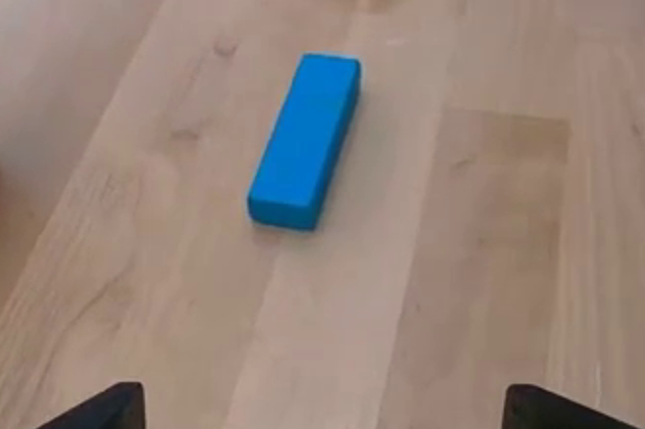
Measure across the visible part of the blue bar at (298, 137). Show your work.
Physical size ≈ 2.7 cm
Endpoints: (272, 129), (339, 151)
Size in pixels = sqrt((339 - 272)^2 + (151 - 129)^2) = 71 px
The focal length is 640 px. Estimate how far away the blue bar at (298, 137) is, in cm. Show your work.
Distance from the camera = focal length * physical size / size in pixels = 640 * 2.7 / 71 = 24.3 cm
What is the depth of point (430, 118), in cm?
25.2
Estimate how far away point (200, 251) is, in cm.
23.5
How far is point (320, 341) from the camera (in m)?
0.213
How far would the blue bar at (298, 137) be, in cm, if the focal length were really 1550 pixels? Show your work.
Distance from the camera = focal length * physical size / size in pixels = 1550 * 2.7 / 71 = 58.9 cm
